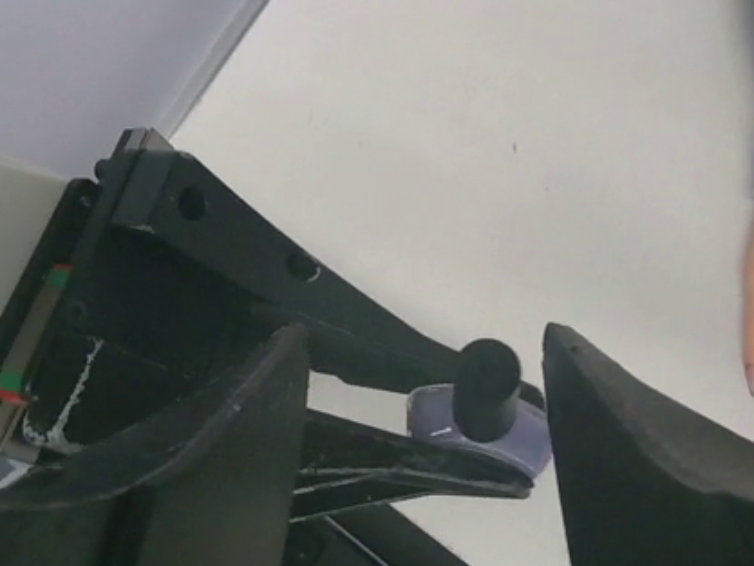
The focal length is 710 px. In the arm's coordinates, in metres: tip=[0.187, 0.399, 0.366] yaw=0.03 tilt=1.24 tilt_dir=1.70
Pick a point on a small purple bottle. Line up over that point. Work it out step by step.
Small purple bottle: pixel (478, 413)
Spot straight below the gripper: (467, 373)
Gap right in the image ≈ 0.003 m
Gap up in the image ≈ -0.010 m
Image right, in the arm's axes = (cos(yaw), sin(yaw)) = (cos(0.03), sin(0.03)) = (1.000, 0.030)
Image up, in the arm's axes = (-sin(yaw), cos(yaw)) = (-0.030, 1.000)
Move = gap right × image right + gap up × image up = 0.003 × (1.000, 0.030) + (-0.010) × (-0.030, 1.000) = (0.003, -0.010) m
New position = tip + move = (0.187, 0.399) + (0.003, -0.010) = (0.190, 0.389) m
Length of the move = √(0.003² + (-0.010)²) = 0.010 m
Lined up already (within 0.02 m)? 0.010 < 0.02, so yes
